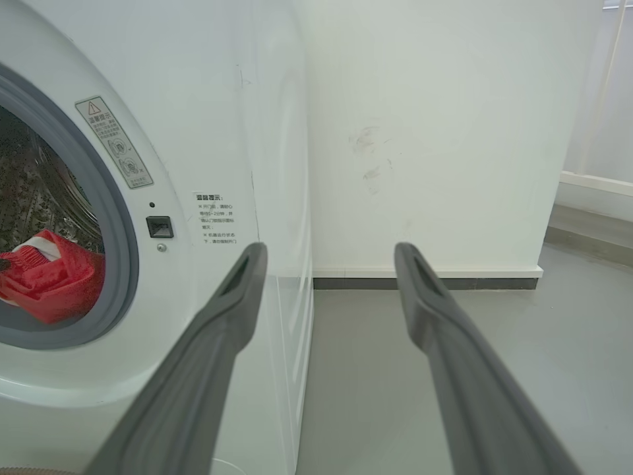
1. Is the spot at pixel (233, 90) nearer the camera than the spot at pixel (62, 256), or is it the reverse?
spot at pixel (233, 90)
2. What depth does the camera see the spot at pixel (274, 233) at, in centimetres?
35.9
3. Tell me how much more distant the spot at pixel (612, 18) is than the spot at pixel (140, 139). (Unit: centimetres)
79.3
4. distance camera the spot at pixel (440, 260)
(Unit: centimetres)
96.4
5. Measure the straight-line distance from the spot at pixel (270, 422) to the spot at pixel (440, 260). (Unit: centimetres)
72.1
